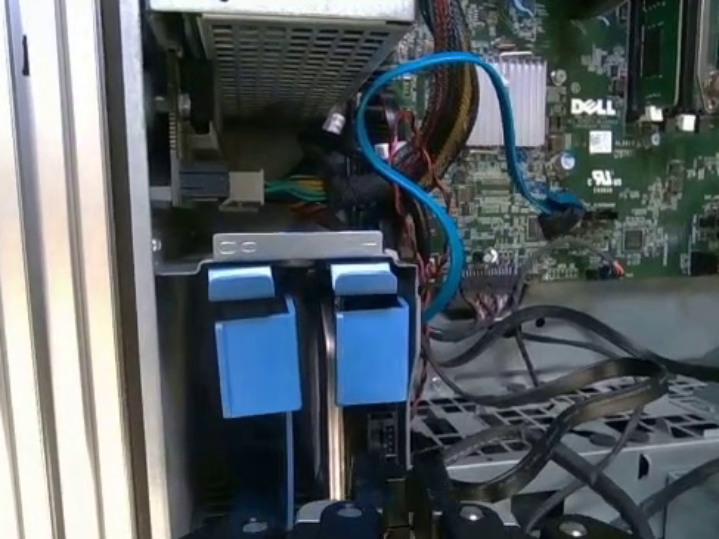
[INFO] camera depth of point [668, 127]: 0.305 metres
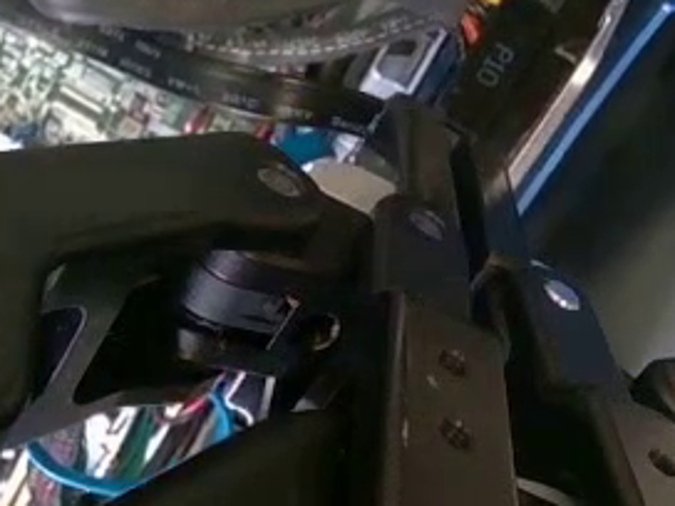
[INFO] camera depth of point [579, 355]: 0.114 metres
